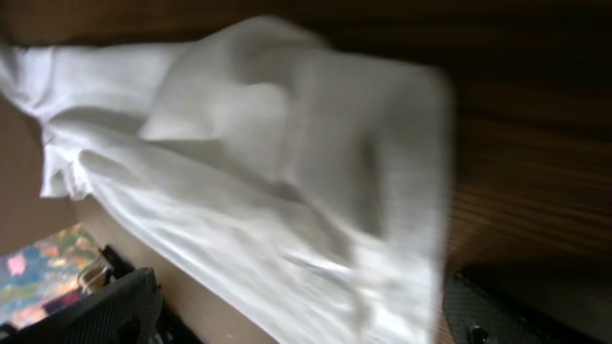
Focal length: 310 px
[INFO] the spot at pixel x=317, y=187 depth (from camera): 0.112 m
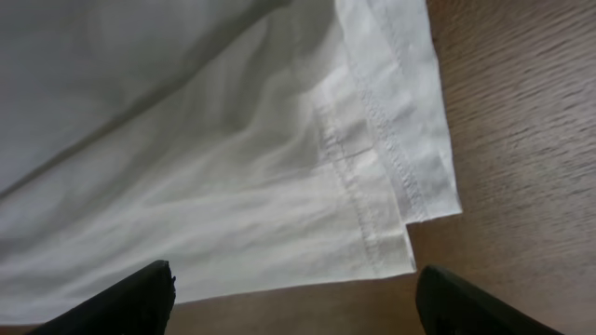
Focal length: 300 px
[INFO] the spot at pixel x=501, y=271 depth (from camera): 0.163 m
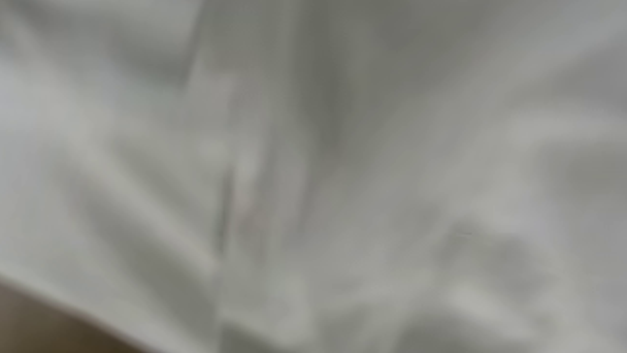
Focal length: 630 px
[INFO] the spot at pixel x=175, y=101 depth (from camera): 0.172 m
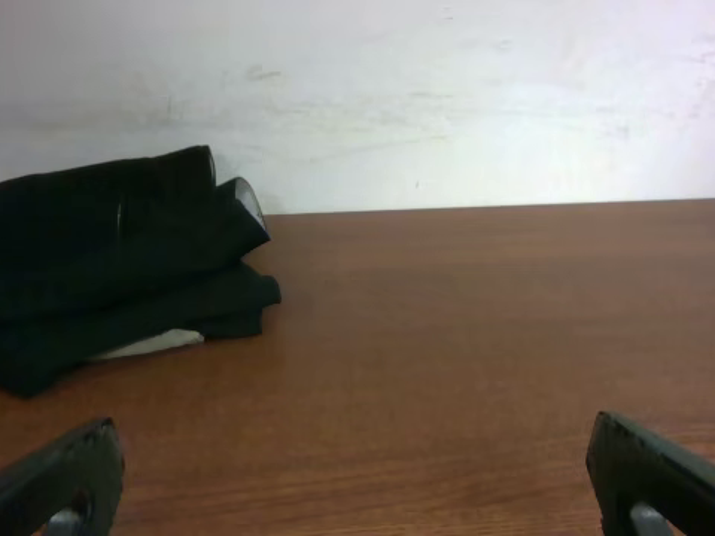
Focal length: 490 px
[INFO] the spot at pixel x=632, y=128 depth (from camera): 0.617 m
